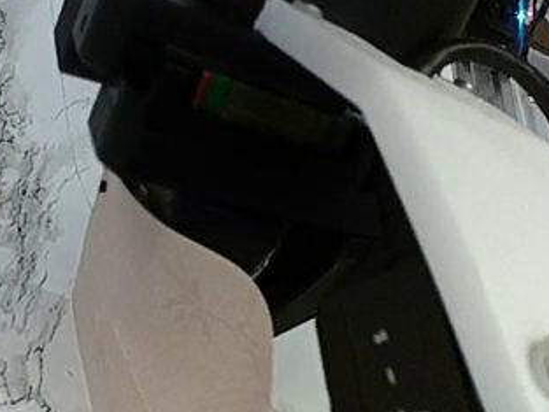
From where the picture was taken, point (500, 172) is about 3 inches away.
Between point (377, 377) and point (49, 344), the nearer to the camera turns out to be point (377, 377).
Point (60, 188) sits 11 inches from the camera.
As for point (513, 20) and point (188, 272), the farther away is point (513, 20).
distance from point (500, 172) to point (513, 20) is roughly 19 inches
